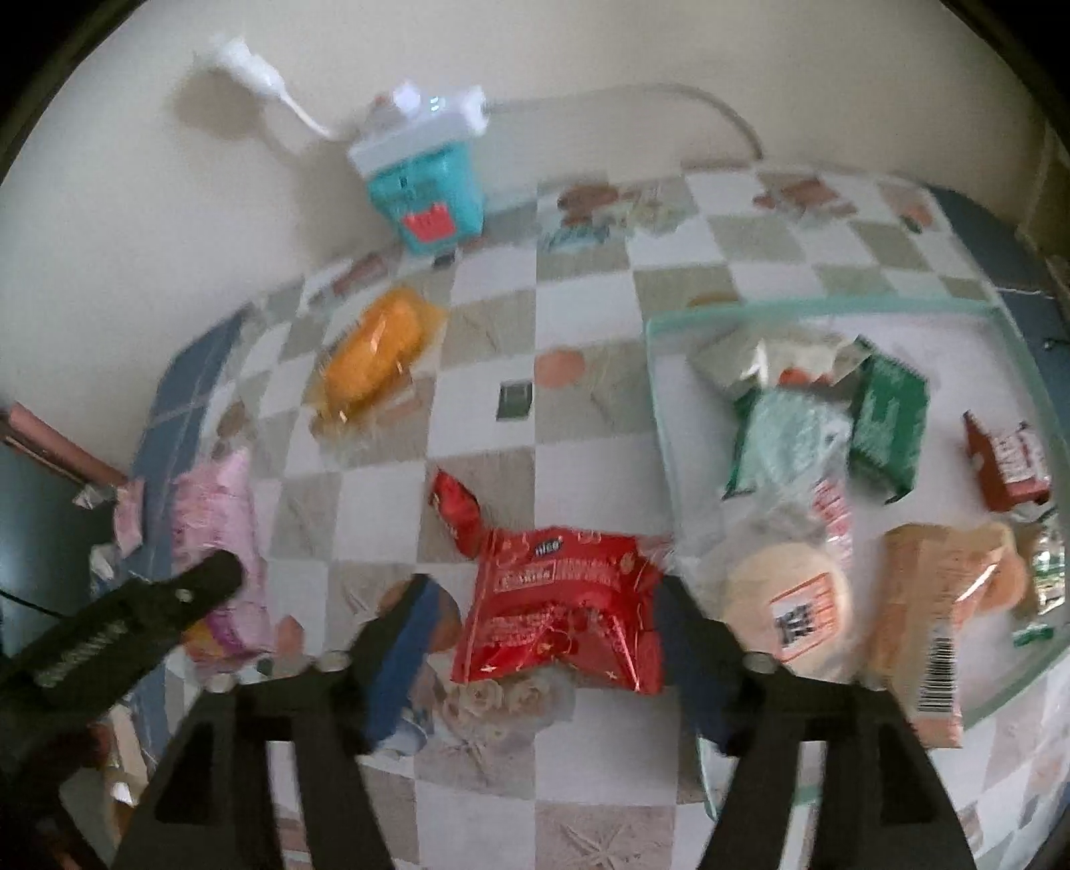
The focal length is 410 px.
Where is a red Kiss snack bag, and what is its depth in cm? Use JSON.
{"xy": [562, 606], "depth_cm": 14.8}
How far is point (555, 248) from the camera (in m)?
0.277
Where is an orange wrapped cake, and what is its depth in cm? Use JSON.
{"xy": [375, 355], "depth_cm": 23.6}
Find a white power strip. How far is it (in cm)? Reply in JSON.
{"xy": [419, 128], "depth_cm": 21.1}
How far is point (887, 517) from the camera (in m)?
0.150
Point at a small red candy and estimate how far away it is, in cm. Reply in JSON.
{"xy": [459, 512], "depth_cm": 19.5}
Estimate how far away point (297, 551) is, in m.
0.237
